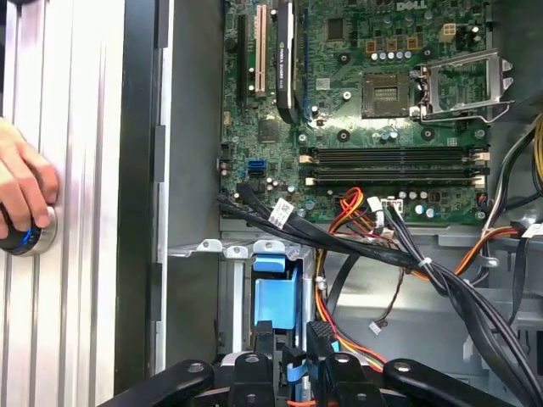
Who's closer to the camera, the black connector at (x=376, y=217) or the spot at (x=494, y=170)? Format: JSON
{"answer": "black connector at (x=376, y=217)"}
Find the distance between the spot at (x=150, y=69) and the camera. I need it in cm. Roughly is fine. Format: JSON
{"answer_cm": 18}
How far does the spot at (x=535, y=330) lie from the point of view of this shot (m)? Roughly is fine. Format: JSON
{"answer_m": 0.28}
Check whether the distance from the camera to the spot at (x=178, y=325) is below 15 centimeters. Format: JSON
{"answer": false}
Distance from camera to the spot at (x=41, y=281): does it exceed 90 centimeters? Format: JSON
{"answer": false}
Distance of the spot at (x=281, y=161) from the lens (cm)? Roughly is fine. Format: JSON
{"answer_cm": 33}
